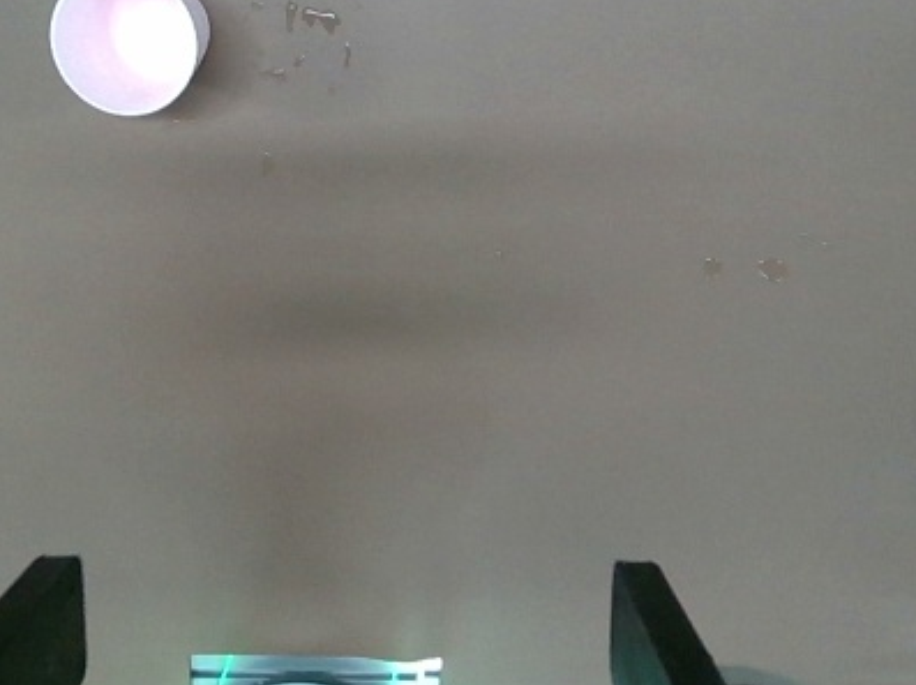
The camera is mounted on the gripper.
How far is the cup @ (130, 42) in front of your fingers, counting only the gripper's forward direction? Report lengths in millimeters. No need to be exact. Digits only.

379

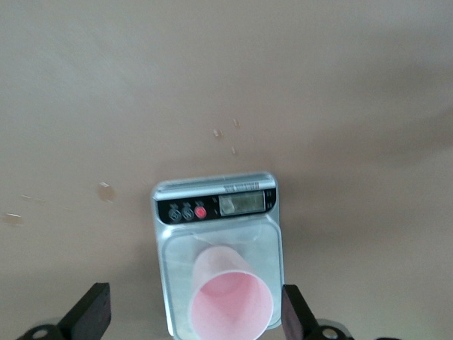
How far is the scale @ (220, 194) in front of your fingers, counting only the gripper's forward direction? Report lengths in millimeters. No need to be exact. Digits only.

180

